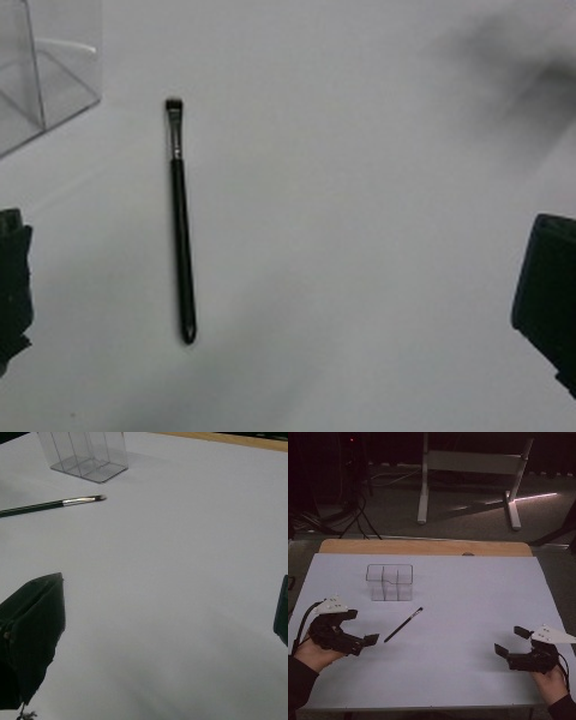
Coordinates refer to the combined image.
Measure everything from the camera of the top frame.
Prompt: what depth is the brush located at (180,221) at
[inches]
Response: 9.7 inches

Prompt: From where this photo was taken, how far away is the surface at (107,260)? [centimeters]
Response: 22.7 centimeters

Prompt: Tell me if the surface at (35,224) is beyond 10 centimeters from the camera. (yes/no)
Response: Yes

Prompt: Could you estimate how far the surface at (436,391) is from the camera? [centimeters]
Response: 24.2 centimeters

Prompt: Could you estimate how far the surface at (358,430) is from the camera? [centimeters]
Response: 22.0 centimeters

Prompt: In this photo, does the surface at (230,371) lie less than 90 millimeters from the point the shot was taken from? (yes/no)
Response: No

